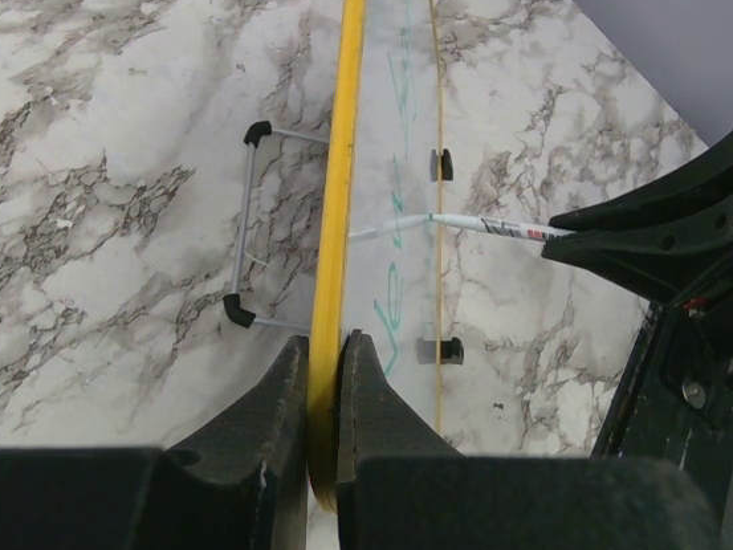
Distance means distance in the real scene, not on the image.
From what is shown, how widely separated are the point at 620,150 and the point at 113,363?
0.569m

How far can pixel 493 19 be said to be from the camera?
62.2cm

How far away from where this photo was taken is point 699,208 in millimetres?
300

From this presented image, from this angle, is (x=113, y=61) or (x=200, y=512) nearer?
(x=200, y=512)

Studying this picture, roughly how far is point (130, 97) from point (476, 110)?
1.039ft

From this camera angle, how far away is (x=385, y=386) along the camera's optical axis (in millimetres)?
106

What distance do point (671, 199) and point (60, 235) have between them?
0.345 m

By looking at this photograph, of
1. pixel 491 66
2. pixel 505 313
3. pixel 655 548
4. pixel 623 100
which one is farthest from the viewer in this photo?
pixel 623 100

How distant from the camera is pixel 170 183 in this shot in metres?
0.380

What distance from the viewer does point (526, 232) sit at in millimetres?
360

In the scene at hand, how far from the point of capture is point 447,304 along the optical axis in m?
0.455

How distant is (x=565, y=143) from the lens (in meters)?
0.602

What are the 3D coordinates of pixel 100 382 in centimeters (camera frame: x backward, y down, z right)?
(-31.9, 6.0, -15.0)

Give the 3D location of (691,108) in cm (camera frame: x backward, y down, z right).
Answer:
(-76.1, -22.1, 43.0)

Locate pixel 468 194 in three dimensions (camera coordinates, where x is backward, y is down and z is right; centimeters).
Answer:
(-50.9, -7.1, 9.0)

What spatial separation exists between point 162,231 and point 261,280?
7.1cm

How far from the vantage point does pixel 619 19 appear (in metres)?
0.736

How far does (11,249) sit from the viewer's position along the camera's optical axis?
0.321 m

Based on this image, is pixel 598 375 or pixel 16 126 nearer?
pixel 16 126

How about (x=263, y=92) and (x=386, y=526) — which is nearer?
(x=386, y=526)

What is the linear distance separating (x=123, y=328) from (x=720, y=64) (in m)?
0.750

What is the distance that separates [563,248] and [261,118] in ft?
0.785

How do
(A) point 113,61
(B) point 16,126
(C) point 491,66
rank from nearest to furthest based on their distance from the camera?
(B) point 16,126 < (A) point 113,61 < (C) point 491,66
